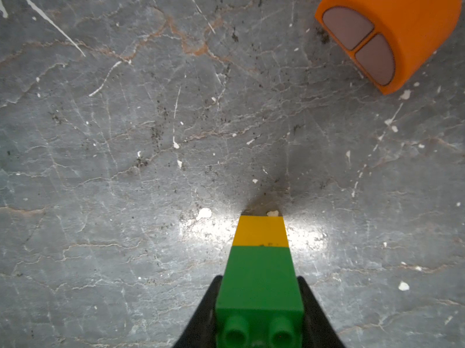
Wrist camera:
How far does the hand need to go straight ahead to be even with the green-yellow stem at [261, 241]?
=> 21 mm.
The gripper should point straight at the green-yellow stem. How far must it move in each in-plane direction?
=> 0 mm to the left, then 7 mm up.
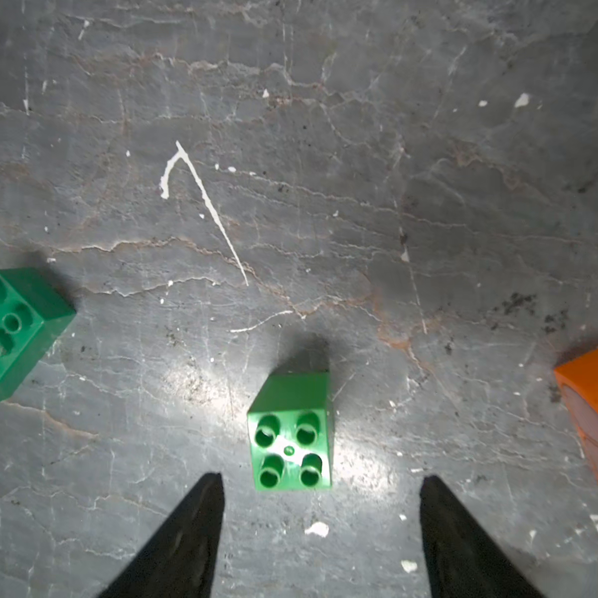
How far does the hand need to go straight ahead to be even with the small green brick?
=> 35 mm.
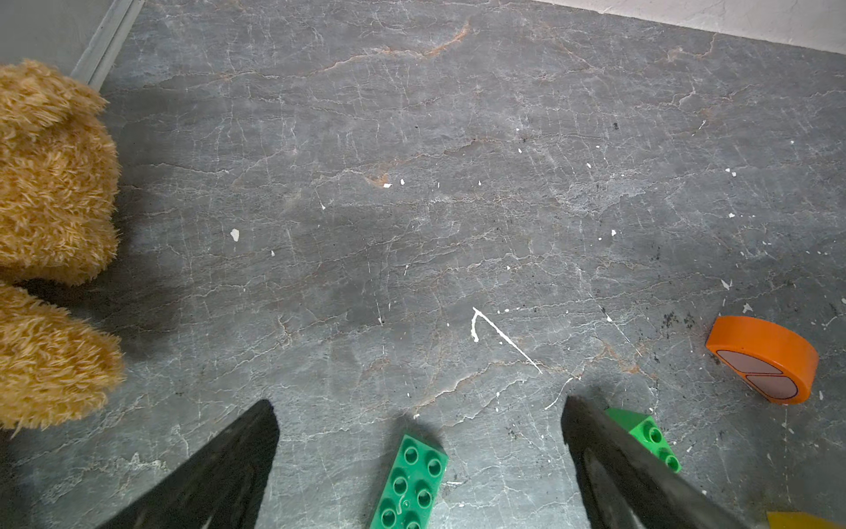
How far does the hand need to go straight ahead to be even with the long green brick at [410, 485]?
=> 40 mm.
